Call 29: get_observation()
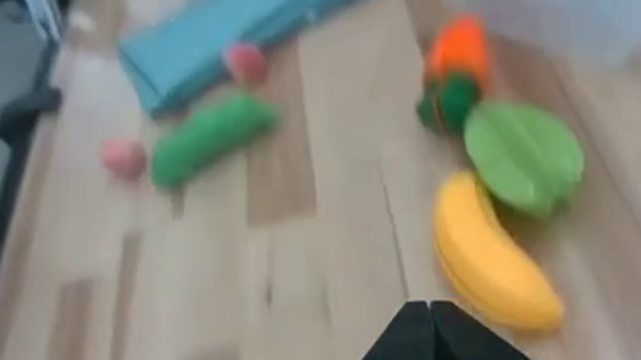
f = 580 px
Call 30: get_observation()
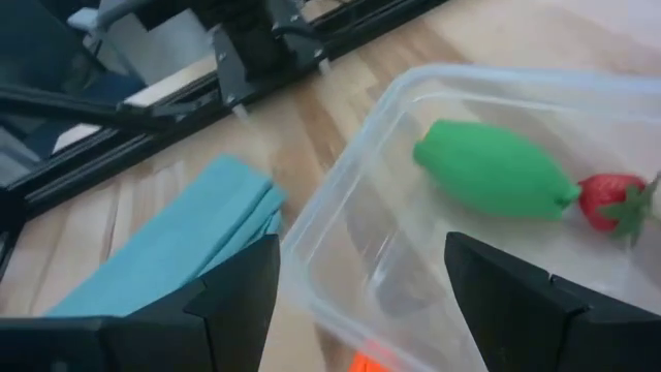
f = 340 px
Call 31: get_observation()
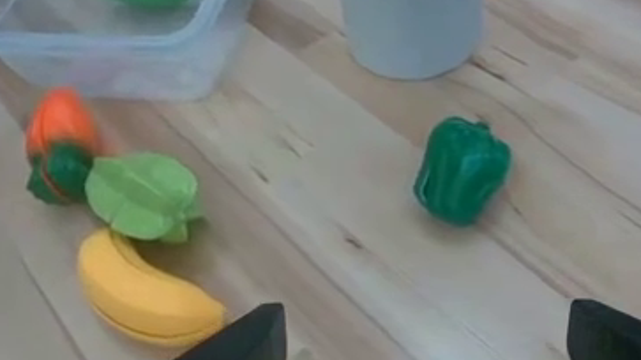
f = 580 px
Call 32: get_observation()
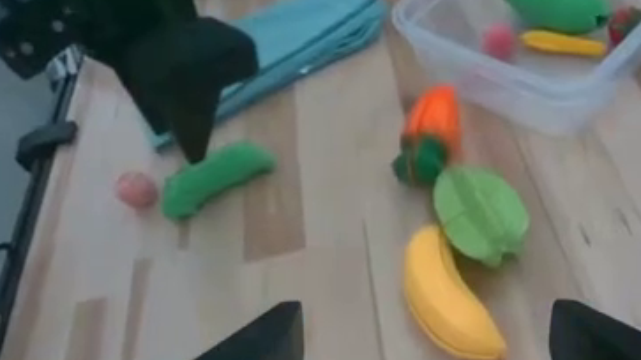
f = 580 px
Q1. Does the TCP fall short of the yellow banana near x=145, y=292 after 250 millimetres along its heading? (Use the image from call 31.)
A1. No

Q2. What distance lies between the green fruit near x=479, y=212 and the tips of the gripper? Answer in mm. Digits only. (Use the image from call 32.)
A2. 244

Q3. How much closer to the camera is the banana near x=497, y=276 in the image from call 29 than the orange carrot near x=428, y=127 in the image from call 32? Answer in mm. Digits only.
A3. 132

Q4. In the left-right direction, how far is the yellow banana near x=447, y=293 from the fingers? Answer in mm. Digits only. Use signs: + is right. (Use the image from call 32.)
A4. +30

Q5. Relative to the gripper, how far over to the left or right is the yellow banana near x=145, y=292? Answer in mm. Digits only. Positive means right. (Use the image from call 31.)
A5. -125

